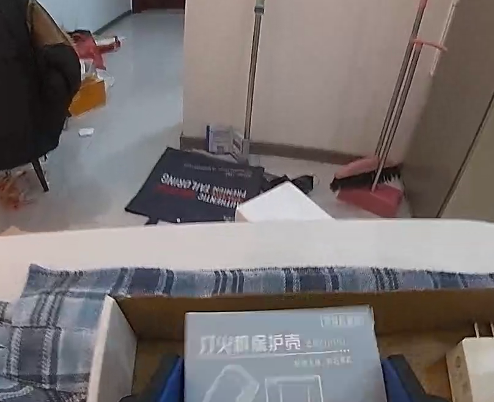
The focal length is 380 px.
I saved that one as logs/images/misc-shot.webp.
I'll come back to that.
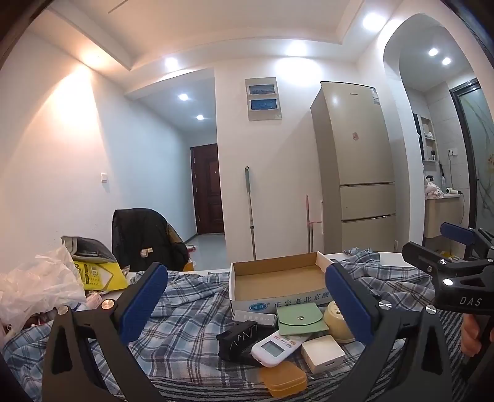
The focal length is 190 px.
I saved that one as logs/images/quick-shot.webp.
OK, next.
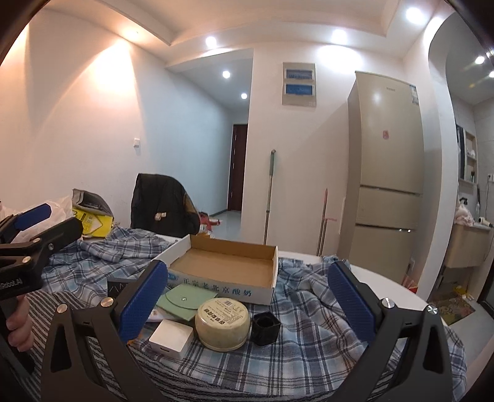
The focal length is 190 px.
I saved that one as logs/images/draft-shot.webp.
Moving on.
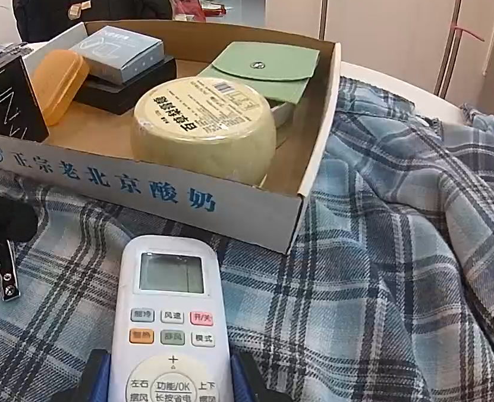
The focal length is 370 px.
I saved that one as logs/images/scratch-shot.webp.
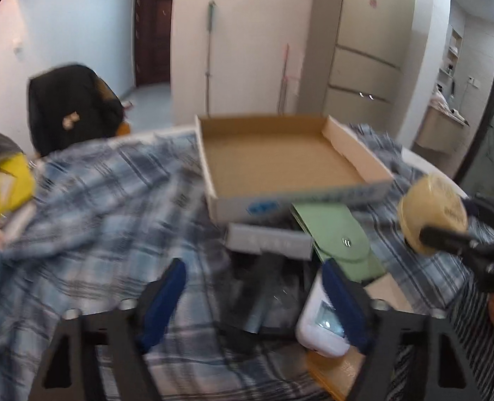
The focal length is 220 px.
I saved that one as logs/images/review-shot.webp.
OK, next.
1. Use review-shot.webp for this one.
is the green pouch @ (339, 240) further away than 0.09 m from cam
yes
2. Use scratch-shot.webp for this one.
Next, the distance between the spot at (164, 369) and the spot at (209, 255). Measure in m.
roughly 0.056 m
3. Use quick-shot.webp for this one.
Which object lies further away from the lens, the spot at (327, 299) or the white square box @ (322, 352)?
the spot at (327, 299)
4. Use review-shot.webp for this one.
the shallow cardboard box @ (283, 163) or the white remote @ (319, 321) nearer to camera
the white remote
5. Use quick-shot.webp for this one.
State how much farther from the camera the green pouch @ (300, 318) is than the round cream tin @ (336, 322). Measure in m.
roughly 0.042 m
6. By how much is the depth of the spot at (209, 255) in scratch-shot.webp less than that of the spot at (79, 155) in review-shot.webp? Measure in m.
0.134 m
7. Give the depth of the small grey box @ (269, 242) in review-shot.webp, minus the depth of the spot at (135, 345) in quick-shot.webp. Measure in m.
-0.033 m
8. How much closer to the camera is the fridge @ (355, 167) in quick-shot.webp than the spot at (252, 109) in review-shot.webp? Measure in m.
0.368 m
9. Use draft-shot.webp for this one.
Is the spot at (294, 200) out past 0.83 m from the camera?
yes
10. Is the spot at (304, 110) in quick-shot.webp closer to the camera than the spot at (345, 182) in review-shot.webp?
no
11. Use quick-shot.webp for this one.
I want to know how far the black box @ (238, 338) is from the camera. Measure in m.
roughly 0.200 m
